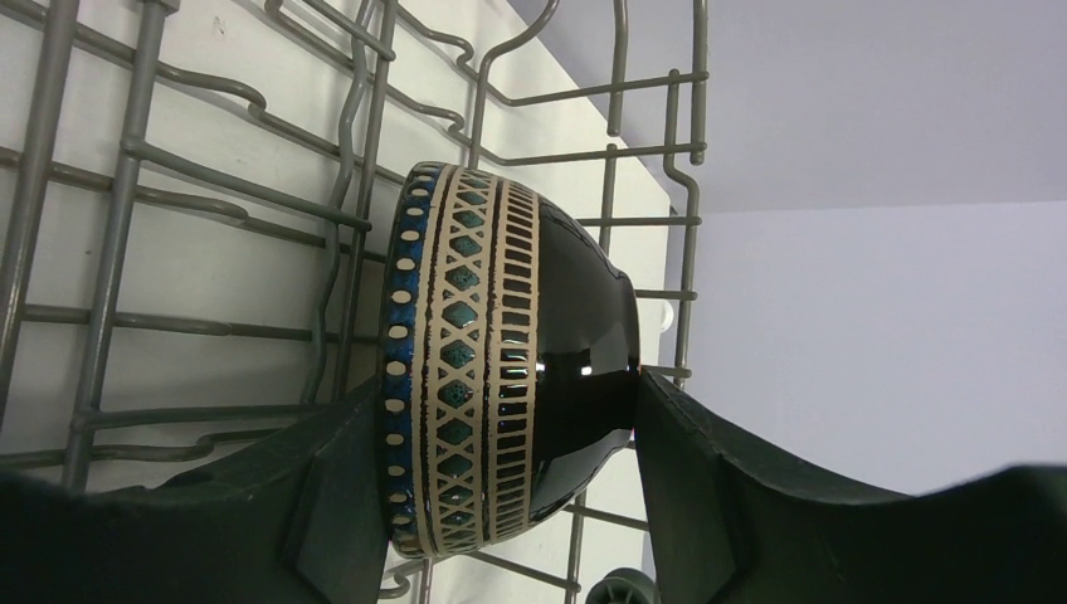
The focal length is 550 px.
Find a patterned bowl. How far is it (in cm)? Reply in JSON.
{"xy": [508, 370], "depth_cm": 10.7}
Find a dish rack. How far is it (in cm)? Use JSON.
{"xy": [68, 34], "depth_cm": 10.9}
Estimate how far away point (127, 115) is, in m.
0.119
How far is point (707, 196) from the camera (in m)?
0.552
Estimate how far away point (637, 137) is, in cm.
43.6
